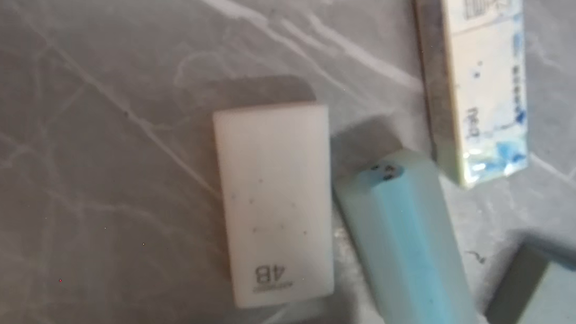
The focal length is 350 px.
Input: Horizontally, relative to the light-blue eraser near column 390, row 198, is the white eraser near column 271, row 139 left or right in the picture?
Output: left
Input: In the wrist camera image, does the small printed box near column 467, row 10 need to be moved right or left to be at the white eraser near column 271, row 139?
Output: left
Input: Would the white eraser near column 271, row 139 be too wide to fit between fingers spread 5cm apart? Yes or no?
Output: No.
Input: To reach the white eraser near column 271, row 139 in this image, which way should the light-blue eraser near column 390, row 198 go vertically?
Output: up
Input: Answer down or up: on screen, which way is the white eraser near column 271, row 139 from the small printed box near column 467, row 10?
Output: down
